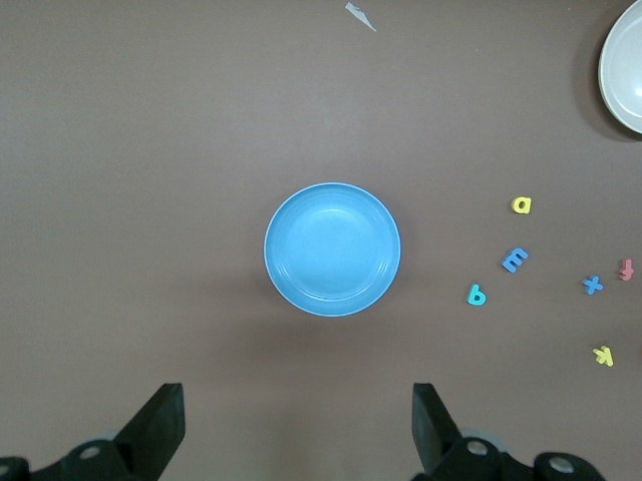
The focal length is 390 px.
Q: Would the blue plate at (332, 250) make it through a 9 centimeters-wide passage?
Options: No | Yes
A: No
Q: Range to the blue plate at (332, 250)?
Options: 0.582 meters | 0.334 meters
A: 0.582 meters
